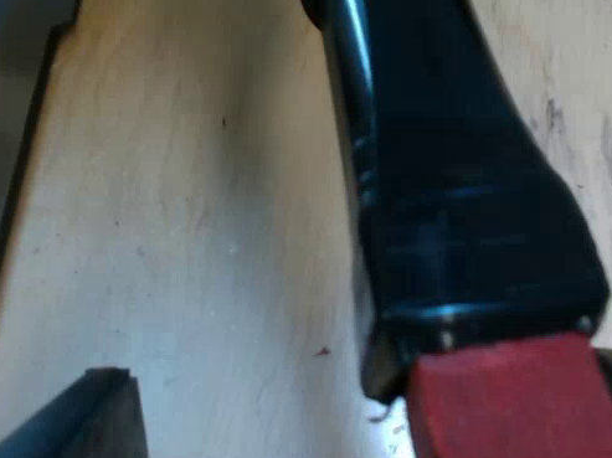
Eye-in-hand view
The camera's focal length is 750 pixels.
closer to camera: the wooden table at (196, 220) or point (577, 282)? point (577, 282)
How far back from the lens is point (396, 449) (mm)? 261 mm
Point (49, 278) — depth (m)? 0.291 m
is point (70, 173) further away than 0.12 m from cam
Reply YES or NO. YES
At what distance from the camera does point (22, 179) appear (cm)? 30.6 cm
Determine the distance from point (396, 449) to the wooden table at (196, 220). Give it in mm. 116 mm
